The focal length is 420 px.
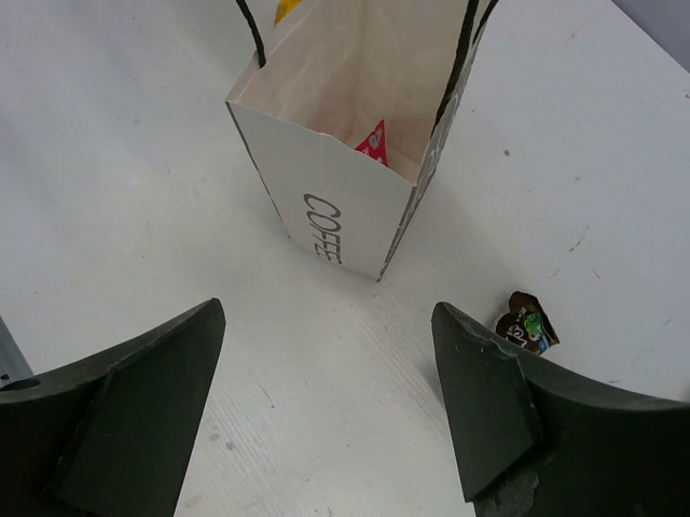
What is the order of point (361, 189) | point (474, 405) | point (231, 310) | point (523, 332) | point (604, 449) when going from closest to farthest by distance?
1. point (604, 449)
2. point (474, 405)
3. point (361, 189)
4. point (523, 332)
5. point (231, 310)

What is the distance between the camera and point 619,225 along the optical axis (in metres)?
0.405

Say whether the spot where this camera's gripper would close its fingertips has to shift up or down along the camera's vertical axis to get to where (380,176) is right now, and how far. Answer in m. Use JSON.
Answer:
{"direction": "up", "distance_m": 0.057}

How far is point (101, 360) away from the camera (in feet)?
0.294

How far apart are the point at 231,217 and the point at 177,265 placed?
6.8 cm

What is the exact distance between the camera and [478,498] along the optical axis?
10.0 cm

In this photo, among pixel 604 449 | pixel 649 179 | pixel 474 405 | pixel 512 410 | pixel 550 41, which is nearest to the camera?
pixel 604 449

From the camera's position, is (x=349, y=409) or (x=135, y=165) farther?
(x=135, y=165)

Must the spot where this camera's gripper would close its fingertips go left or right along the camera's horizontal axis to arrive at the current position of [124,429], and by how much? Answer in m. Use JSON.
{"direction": "left", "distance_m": 0.037}

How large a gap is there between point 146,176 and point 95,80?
0.419 ft

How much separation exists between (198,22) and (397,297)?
367 mm

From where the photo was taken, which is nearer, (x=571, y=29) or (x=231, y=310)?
(x=231, y=310)

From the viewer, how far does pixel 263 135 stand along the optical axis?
0.681 ft

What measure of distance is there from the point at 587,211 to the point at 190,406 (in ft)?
1.356

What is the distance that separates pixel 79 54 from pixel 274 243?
0.993 ft

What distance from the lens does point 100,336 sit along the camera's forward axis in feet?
1.242

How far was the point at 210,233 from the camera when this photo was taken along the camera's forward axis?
40.1 cm

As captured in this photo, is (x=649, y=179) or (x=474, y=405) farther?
(x=649, y=179)

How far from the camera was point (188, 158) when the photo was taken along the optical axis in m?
0.419

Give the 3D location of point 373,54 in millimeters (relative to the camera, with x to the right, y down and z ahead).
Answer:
(19, -144, 287)

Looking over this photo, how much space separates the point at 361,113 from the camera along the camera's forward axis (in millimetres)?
357

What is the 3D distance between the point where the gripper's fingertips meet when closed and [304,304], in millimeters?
240

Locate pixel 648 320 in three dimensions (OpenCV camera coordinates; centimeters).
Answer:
(27.9, 5.1, 38.4)

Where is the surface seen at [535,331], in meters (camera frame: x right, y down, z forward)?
(0.160, 0.056, 0.355)

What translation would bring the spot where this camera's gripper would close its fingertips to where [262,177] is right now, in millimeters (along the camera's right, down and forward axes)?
(-45, -71, 114)

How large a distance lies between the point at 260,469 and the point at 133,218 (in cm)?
26.0

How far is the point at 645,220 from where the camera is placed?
1.333ft
